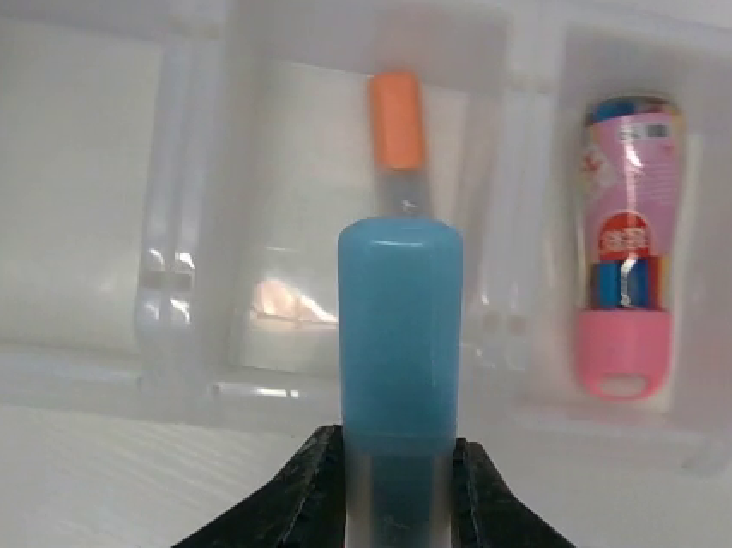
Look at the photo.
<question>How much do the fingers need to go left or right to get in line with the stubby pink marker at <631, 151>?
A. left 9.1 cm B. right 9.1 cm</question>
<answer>B</answer>
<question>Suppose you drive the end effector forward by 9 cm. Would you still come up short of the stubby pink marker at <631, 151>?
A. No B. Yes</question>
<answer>B</answer>
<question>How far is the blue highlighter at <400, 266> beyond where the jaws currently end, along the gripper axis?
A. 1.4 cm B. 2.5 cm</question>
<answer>A</answer>
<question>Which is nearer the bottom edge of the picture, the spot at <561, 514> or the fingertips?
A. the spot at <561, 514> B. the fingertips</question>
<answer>A</answer>
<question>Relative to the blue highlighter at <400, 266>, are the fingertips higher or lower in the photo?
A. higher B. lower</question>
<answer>B</answer>
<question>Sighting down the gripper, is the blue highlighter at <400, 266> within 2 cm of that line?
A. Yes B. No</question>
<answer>B</answer>
